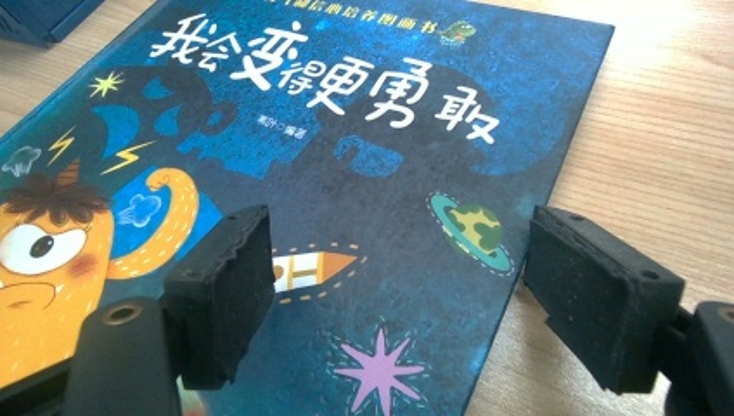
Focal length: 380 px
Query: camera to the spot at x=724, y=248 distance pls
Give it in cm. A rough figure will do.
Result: 11cm
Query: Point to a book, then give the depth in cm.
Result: x=364, y=130, 11cm
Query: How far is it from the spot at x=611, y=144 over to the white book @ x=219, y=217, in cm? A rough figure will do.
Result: not in frame
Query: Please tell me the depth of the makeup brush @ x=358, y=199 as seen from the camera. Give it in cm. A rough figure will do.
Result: not found
